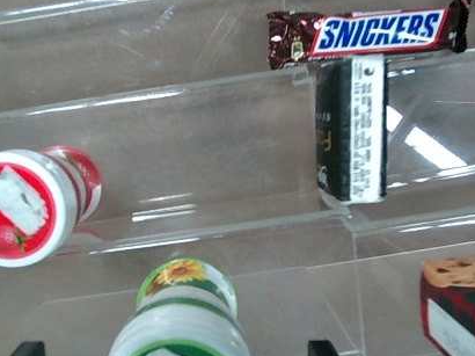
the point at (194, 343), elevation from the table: 9.1 inches
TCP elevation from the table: 8.9 inches
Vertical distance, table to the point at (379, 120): 5.6 inches
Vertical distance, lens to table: 14.6 inches
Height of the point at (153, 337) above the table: 9.1 inches
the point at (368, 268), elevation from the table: 5.4 inches
